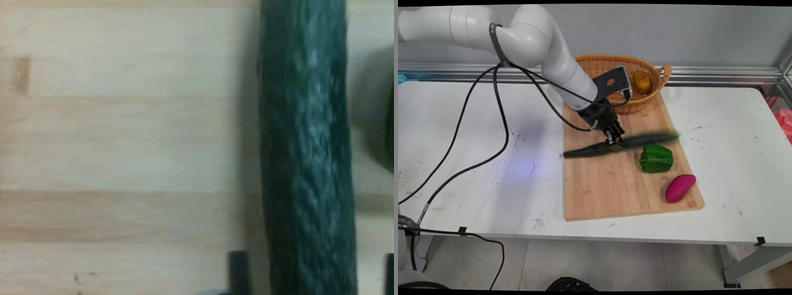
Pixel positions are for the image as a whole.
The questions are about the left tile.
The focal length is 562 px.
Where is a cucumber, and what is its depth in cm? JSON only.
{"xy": [306, 141], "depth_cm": 20.1}
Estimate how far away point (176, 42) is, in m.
0.277
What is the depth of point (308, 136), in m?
0.201
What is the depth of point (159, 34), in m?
0.279
